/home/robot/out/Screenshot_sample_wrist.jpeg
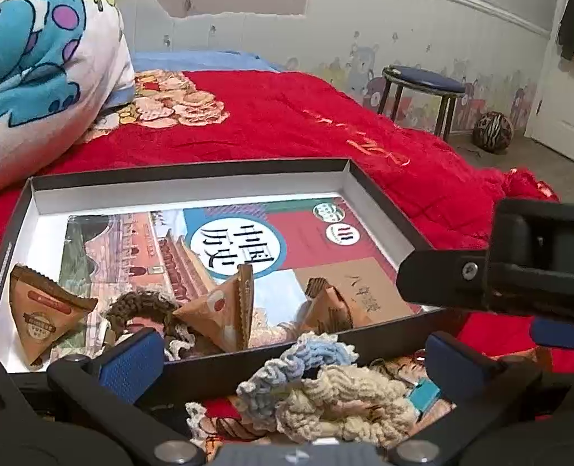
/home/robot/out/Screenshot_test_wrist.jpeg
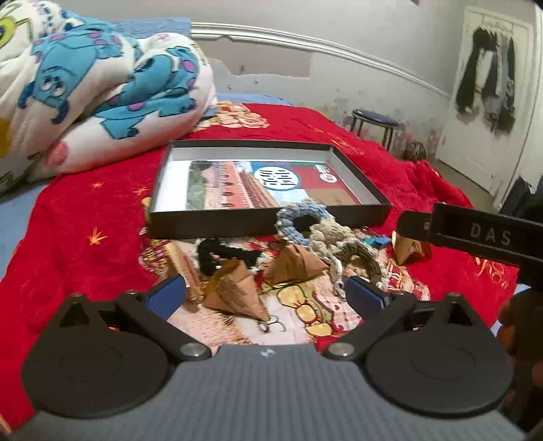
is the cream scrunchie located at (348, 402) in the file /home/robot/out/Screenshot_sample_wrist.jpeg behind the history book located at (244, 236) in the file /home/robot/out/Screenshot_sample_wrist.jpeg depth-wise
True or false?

False

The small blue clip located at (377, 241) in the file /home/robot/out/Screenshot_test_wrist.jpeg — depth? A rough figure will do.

30 cm

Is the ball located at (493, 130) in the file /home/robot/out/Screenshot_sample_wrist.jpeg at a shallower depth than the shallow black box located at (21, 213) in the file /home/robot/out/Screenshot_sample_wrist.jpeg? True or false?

False

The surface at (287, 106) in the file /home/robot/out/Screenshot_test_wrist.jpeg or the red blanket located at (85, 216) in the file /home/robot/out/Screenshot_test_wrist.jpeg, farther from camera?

The surface at (287, 106) in the file /home/robot/out/Screenshot_test_wrist.jpeg

